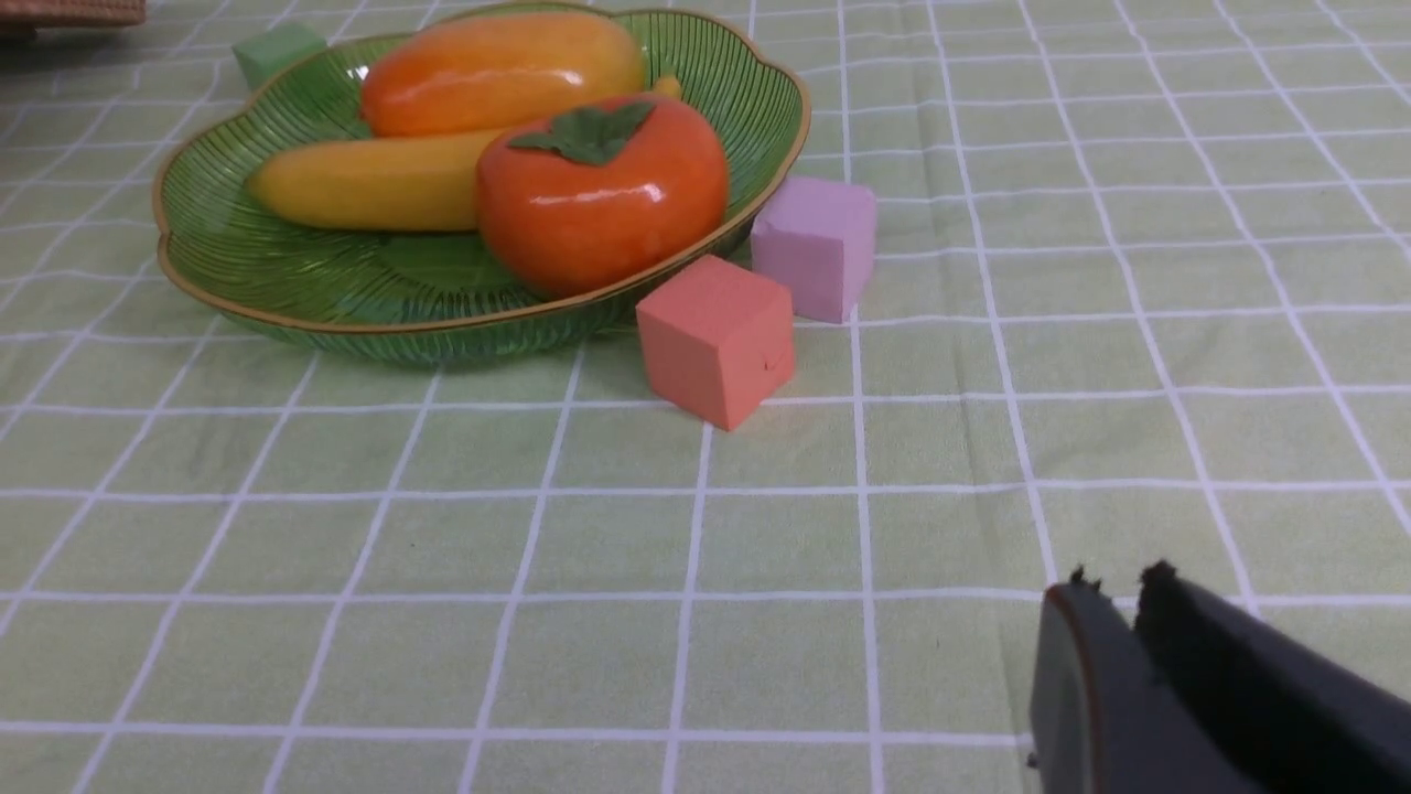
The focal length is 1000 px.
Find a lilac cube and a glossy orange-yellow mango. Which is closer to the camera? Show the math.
Lilac cube: at (817, 246), depth ≈ 33.1 cm
Glossy orange-yellow mango: at (501, 70), depth ≈ 38.0 cm
Depths: 33.1 < 38.0
Answer: lilac cube
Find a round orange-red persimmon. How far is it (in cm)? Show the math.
Pixel: (601, 200)
Opposite edges: (484, 238), (721, 147)
Size in pixels = √((721 − 484)² + (238 − 147)²) = 254 px
Actual size ≈ 8.5 cm
Depth = focal length × actual size / size in pixels = 1000 × 8.5 / 254 = 33.5 cm
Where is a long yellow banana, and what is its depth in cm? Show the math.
Pixel: (368, 182)
Opposite edges: (381, 138), (389, 231)
Size in pixels = √((389 − 381)² + (231 − 138)²) = 93 px
Actual size ≈ 3.4 cm
Depth = focal length × actual size / size in pixels = 1000 × 3.4 / 93 = 36.6 cm
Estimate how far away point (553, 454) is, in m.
0.312
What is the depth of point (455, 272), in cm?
38.7
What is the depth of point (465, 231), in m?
0.406
